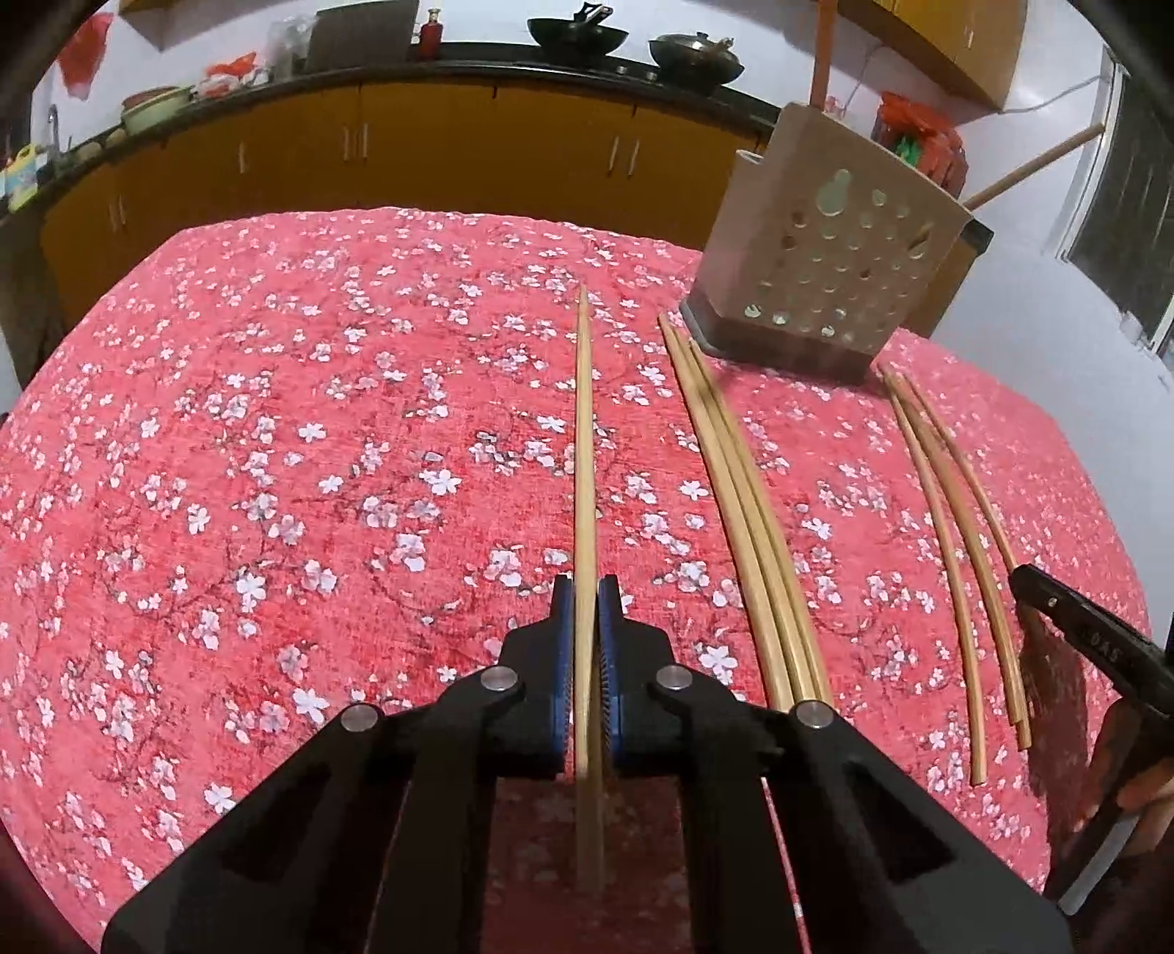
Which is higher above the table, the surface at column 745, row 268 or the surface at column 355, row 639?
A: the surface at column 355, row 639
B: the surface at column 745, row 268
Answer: B
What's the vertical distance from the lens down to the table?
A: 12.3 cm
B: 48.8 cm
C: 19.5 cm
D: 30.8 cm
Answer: A
